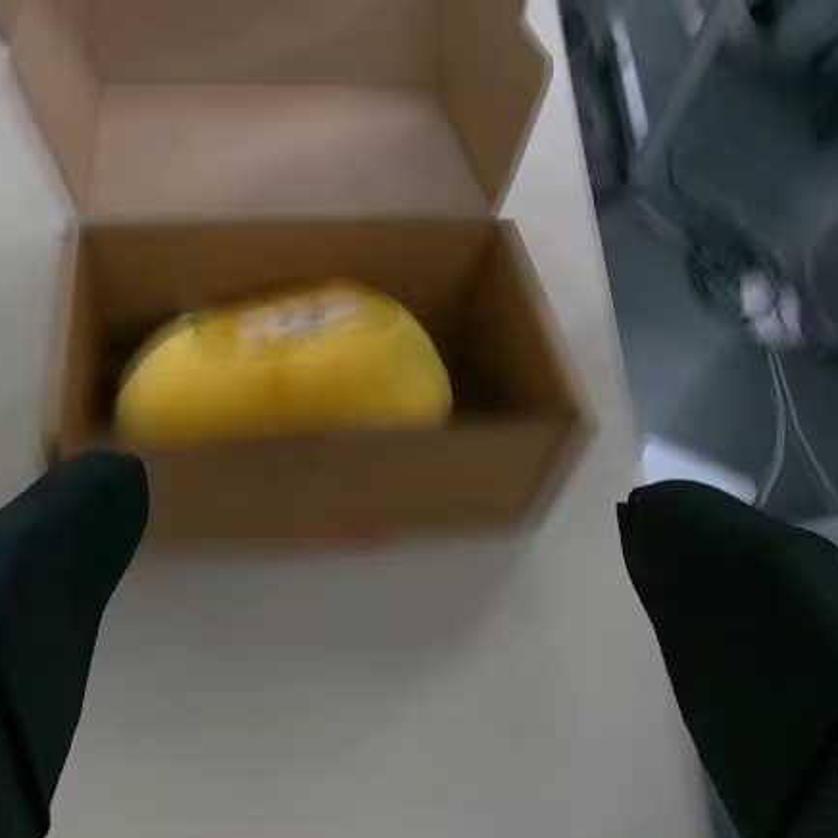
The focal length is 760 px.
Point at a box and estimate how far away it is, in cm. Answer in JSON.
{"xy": [152, 95], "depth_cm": 36.3}
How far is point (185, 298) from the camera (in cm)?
27.3
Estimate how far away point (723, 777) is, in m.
0.079
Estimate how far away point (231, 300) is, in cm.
27.6
